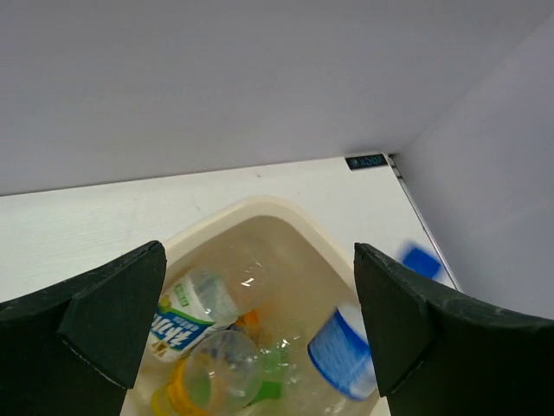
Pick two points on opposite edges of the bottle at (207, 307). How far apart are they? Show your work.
Actual size: about 6.2 cm
Opposite edges: (183, 276), (223, 328)
Apparent size = sqrt((223 - 183)^2 + (328 - 276)^2) = 66 px
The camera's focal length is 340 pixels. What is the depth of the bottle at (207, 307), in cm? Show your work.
Distance = focal length * actual size / apparent size = 340 * 6.2 / 66 = 31.9 cm
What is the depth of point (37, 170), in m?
0.443
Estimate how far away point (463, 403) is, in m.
0.067
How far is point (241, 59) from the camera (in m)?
0.392
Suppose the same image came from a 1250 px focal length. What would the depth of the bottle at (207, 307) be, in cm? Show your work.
Distance = focal length * actual size / apparent size = 1250 * 6.2 / 66 = 117.4 cm
